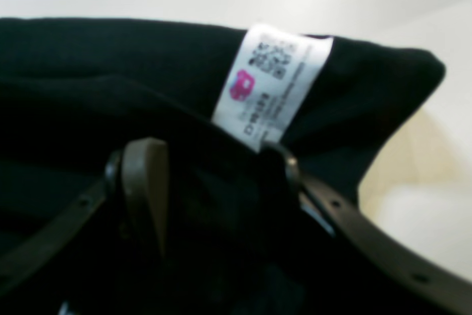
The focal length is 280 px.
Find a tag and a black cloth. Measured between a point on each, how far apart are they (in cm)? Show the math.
Tag: pixel (270, 86), depth ≈ 10.1 cm
Black cloth: pixel (40, 65), depth ≈ 11.0 cm
Difference in the image plane ≈ 9.1 cm
Depth difference = 11.0 - 10.1 = 0.9 cm
Total distance = √(difference in the image plane² + depth difference²) = √(9.1² + 0.9²) = 9.1 cm
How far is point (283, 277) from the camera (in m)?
0.098
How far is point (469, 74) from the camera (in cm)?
14.8
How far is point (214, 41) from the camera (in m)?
0.104
